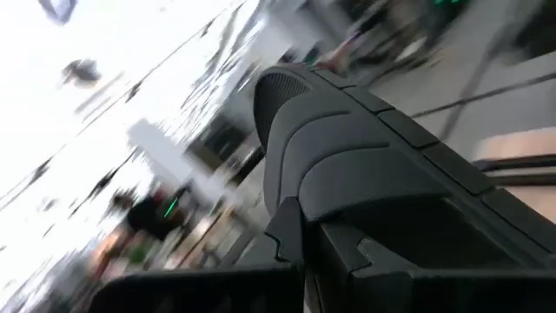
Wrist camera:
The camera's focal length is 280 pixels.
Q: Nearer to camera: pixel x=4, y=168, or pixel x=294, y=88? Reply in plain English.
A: Of pixel x=294, y=88 and pixel x=4, y=168, the one nearer the lens is pixel x=294, y=88.
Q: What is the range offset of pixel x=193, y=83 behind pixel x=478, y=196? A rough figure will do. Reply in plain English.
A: From the camera, pixel x=193, y=83 is more distant than pixel x=478, y=196 by 368cm.
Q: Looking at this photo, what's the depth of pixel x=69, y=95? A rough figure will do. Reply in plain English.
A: Looking through the camera, pixel x=69, y=95 is about 324cm away.
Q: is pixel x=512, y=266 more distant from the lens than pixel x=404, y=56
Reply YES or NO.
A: NO
